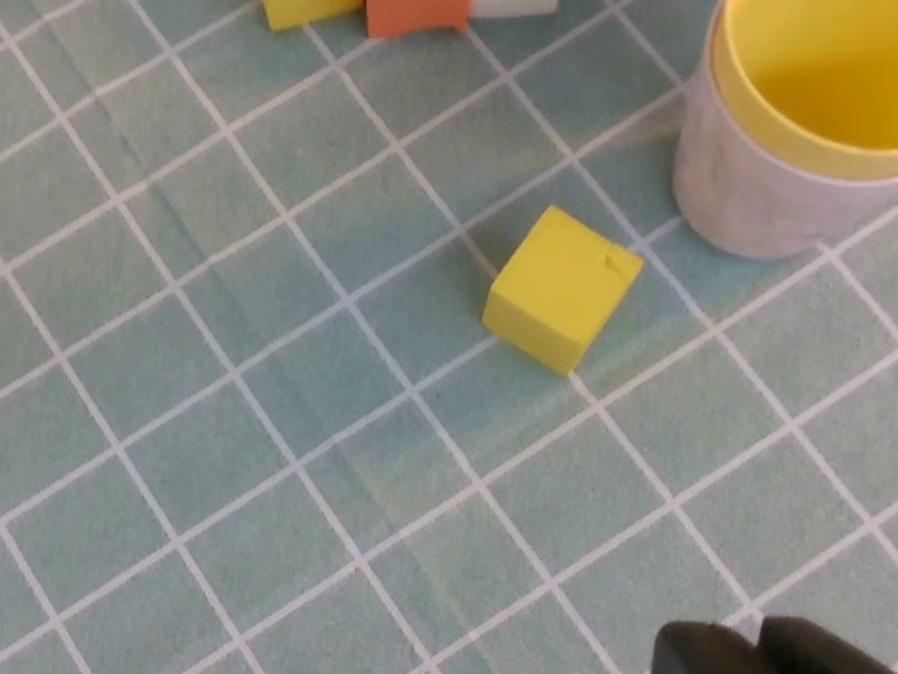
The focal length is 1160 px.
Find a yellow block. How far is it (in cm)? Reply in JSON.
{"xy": [567, 279], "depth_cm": 37.0}
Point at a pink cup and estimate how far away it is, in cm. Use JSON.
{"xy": [762, 208], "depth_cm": 35.3}
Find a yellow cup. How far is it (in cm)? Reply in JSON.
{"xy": [810, 45], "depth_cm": 36.8}
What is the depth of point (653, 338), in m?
0.400
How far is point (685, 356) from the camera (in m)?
0.398
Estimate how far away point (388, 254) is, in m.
0.415
